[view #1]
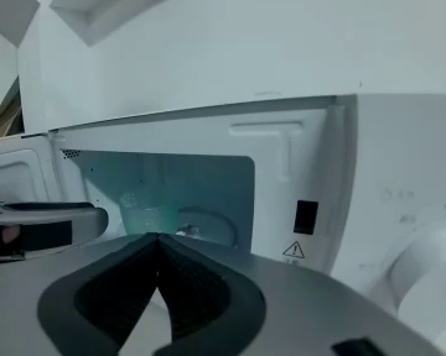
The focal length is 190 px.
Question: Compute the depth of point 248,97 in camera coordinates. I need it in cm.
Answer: 36.4

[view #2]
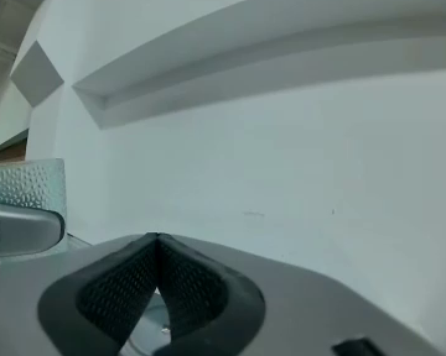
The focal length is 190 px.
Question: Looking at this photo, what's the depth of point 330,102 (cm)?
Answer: 39.8

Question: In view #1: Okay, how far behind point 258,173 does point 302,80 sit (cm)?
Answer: 20.8

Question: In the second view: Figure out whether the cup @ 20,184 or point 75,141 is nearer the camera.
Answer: cup @ 20,184

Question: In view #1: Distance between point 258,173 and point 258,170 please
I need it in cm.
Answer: 0.2

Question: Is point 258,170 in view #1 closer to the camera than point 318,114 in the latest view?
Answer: yep

